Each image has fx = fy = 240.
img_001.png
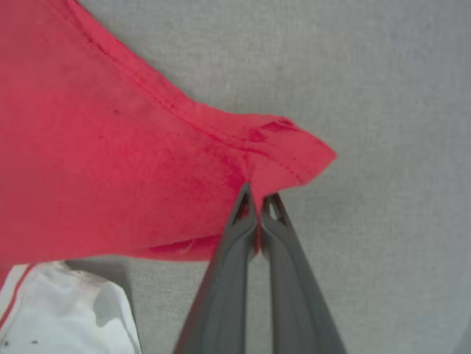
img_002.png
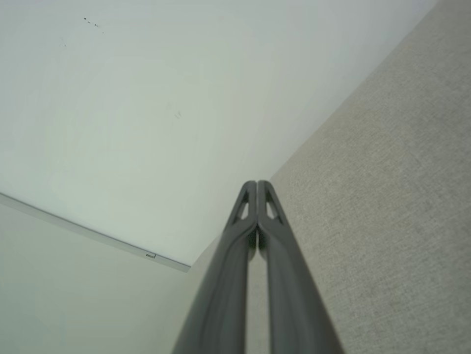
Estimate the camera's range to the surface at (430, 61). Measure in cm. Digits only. 25.1
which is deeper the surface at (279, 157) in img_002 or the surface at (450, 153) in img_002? surface at (279, 157) in img_002
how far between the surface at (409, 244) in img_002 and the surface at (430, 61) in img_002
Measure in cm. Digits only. 21.7
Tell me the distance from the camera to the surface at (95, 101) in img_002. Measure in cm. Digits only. 66.2
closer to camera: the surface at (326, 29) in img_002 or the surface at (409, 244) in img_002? surface at (409, 244) in img_002
